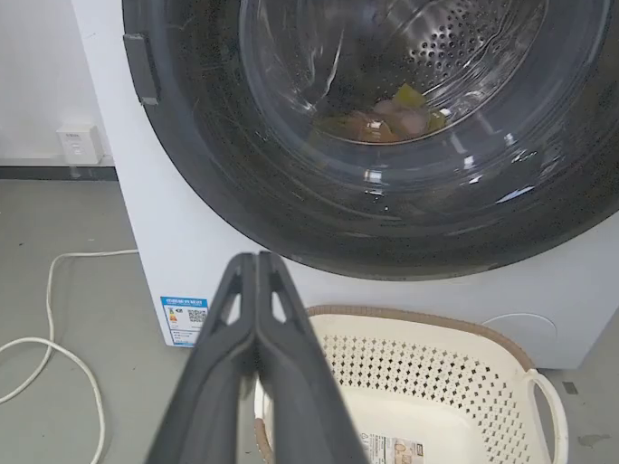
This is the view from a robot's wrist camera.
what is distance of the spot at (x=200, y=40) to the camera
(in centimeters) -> 38.9 cm
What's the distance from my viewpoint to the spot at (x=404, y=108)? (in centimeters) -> 47.2 cm
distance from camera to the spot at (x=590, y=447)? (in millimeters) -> 607 mm
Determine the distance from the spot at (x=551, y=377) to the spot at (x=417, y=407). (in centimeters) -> 22.1 cm
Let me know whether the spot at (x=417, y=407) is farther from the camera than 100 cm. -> nope
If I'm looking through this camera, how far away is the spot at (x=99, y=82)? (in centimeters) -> 42.4 cm
